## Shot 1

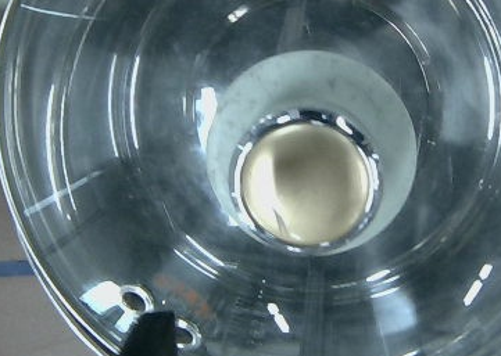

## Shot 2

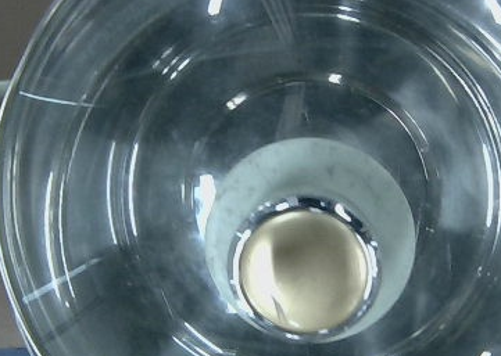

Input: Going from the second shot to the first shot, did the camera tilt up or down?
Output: Down
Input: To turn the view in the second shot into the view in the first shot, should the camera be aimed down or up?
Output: Down
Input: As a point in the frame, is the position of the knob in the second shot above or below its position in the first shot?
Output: Below
